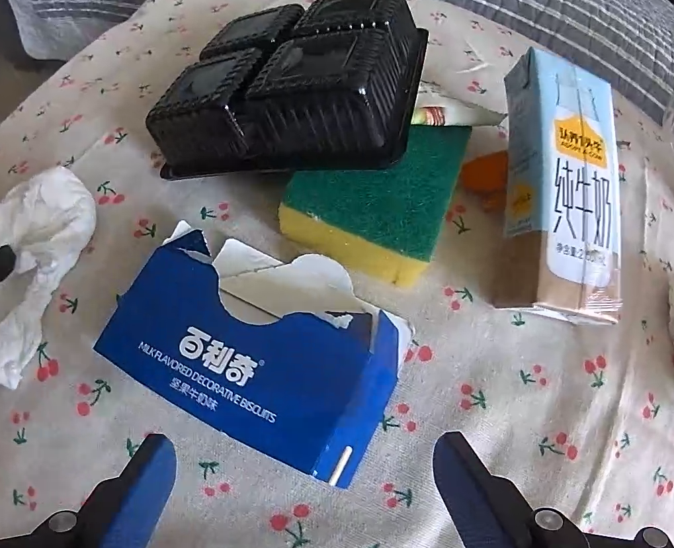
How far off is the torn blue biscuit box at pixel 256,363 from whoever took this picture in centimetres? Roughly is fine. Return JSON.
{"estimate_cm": 13}
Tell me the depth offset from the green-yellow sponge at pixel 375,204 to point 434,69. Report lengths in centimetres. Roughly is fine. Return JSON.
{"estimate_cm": 9}
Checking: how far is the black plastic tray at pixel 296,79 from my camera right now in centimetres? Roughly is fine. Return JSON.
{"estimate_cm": 14}
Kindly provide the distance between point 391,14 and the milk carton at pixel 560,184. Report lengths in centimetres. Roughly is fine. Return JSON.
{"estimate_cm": 10}
